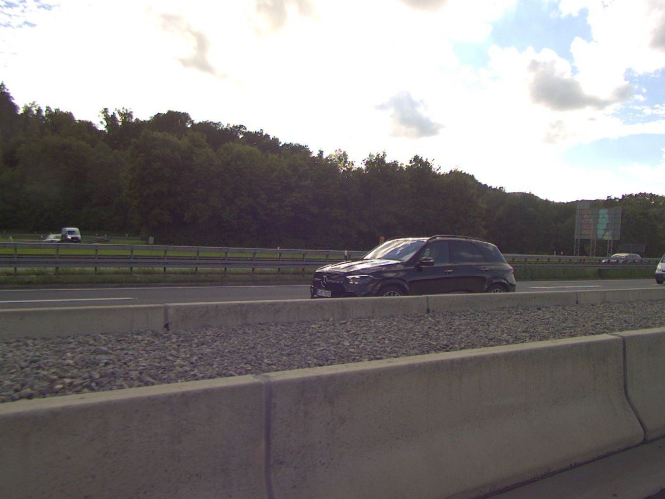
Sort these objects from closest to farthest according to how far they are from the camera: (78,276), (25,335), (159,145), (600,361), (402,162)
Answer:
(25,335) → (600,361) → (78,276) → (159,145) → (402,162)

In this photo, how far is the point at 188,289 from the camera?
15295mm

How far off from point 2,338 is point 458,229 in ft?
192

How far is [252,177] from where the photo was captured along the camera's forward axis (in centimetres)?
5325

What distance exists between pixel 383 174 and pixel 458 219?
10.7 m

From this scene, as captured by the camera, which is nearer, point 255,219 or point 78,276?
point 78,276

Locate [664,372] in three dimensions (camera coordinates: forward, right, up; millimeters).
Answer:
(4859, 3204, -1149)

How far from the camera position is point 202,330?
440 cm

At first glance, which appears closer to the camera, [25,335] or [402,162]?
[25,335]

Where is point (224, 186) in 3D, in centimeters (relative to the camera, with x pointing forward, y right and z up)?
(5144, -1184, 663)

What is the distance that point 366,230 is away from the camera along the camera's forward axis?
198ft

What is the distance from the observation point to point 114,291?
45.6ft

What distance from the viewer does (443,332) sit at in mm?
4995

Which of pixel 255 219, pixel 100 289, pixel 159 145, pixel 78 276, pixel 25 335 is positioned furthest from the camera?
pixel 255 219

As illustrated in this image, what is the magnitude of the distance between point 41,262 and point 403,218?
4666 centimetres

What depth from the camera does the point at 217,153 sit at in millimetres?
55079

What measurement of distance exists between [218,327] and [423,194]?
55.8 metres

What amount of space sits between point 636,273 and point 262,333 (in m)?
43.0

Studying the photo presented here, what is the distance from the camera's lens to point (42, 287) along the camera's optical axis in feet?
45.9

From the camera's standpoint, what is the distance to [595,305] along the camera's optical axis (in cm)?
768

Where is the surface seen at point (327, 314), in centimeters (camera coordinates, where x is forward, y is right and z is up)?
(565, -7, -74)

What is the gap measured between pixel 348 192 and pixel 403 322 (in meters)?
52.5
